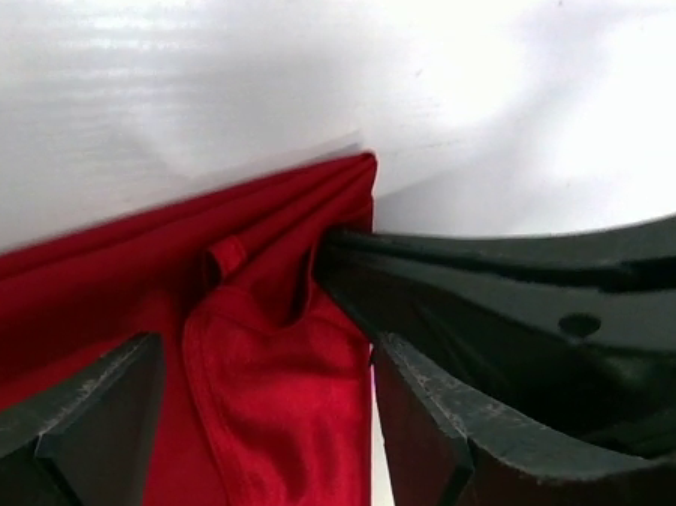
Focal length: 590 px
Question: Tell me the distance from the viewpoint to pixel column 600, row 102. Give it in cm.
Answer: 26.3 cm

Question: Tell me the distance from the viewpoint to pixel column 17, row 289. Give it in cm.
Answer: 12.9 cm

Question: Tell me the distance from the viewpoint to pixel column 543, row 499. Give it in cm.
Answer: 3.3 cm

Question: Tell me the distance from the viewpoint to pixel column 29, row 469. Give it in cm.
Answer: 6.3 cm

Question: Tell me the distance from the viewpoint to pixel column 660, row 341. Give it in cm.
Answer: 12.4 cm

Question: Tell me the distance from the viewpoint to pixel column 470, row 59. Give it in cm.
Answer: 20.1 cm

